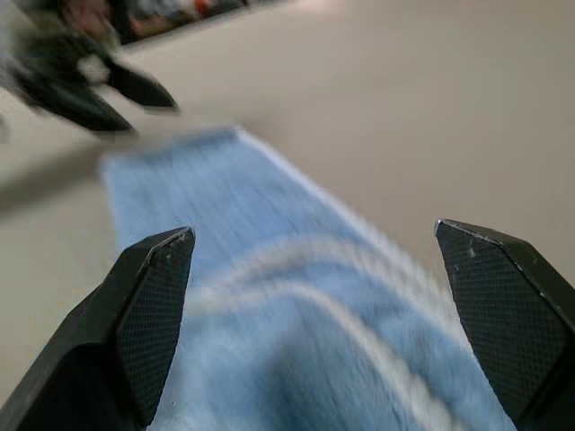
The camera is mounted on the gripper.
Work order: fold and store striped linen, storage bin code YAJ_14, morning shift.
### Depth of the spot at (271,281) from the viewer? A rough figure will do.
It's 15cm away.

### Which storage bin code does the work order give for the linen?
YAJ_14

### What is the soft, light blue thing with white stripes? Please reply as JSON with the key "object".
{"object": "towel"}

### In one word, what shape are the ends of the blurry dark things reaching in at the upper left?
Pointed

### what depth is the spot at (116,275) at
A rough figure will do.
The depth is 7cm.

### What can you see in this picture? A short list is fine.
A blue and white towel, a pale tabletop, dark gripper fingers

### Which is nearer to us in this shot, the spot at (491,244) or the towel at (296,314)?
The spot at (491,244) is nearer.

